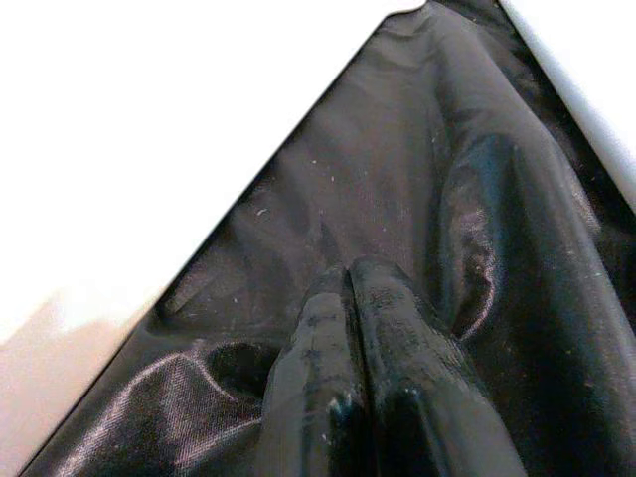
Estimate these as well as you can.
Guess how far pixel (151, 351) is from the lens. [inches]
Close to 4 inches.
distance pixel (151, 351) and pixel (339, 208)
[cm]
They're about 6 centimetres apart.
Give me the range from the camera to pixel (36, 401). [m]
0.09 metres from the camera.
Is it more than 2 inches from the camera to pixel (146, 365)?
yes
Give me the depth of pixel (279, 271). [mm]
Somewhere near 111 millimetres.
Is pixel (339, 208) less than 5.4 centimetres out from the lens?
no
